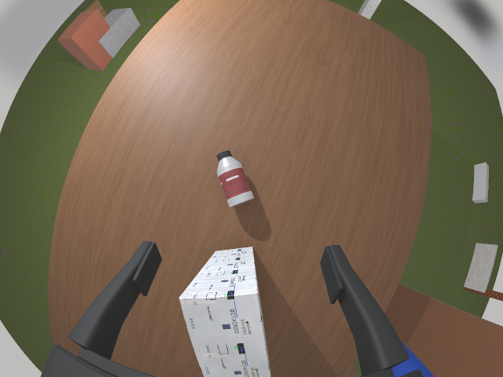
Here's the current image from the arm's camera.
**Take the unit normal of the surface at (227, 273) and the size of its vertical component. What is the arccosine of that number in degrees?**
90

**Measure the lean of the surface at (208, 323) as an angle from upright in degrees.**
90

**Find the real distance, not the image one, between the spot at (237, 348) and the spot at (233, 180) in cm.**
28.4

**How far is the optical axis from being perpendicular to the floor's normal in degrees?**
84

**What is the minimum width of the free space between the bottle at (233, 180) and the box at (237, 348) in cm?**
9.0

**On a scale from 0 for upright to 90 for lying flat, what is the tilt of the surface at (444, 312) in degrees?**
0

